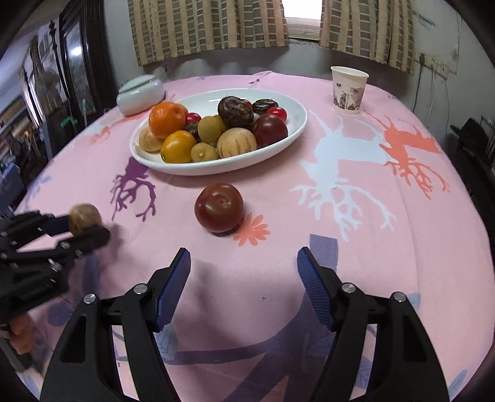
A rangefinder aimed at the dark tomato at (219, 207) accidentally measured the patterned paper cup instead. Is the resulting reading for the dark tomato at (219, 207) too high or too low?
Too high.

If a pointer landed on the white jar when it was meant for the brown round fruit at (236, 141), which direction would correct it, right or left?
Right.

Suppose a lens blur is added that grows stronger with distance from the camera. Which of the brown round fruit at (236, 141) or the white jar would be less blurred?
The brown round fruit.

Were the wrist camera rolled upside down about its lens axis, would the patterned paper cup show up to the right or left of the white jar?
Left.

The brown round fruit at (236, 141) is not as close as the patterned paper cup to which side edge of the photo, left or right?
Right.

